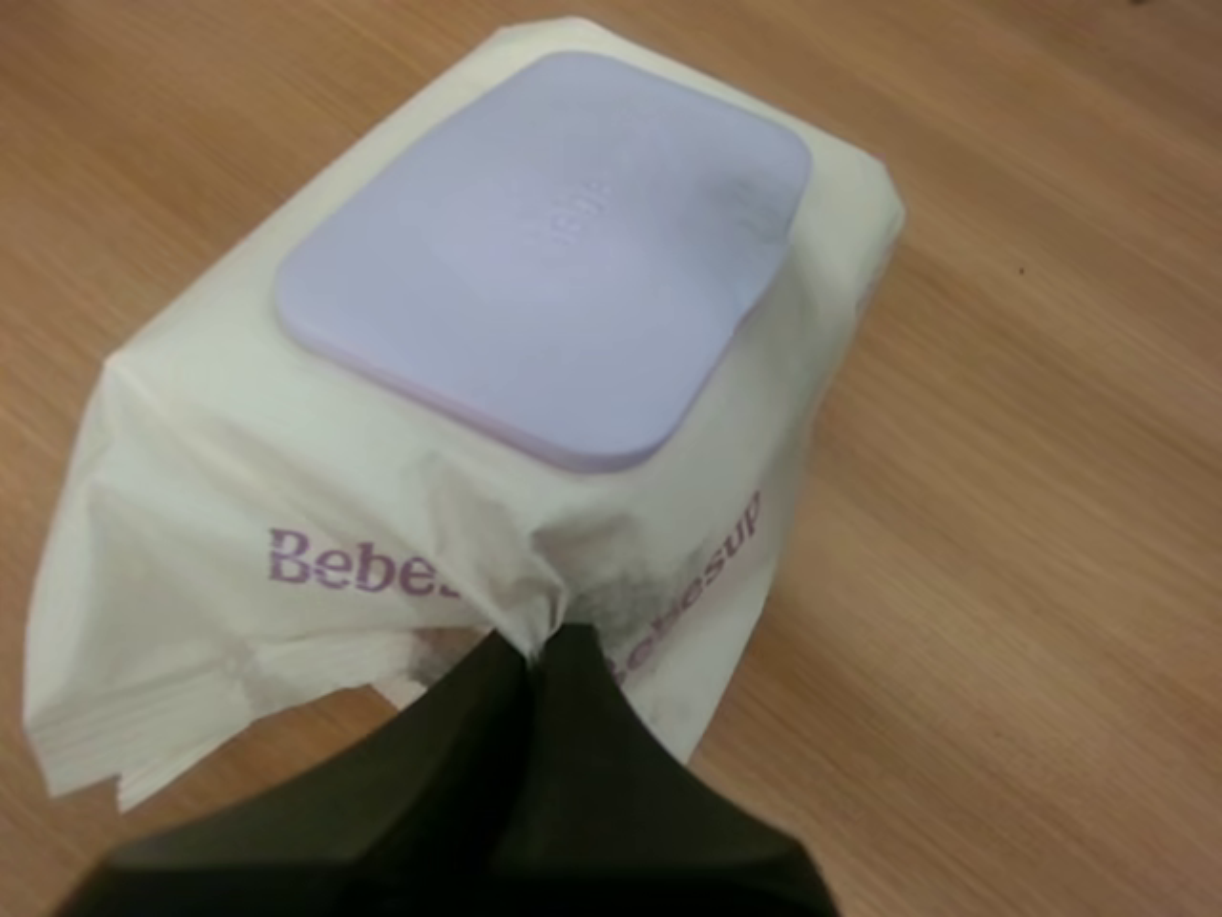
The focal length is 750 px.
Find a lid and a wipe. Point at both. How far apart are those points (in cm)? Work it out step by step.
Lid: pixel (548, 272), depth ≈ 12.8 cm
Wipe: pixel (281, 533), depth ≈ 11.3 cm
Offset in the image plane ≈ 5.9 cm
Depth offset = 12.8 - 11.3 = 1.5 cm
Distance = √(offset in the image plane² + depth offset²) = √(5.9² + 1.5²) = 6.1 cm
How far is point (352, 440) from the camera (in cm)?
11.0
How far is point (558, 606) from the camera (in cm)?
11.6
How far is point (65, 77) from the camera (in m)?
0.227
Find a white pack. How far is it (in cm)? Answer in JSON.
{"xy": [520, 419], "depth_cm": 11.2}
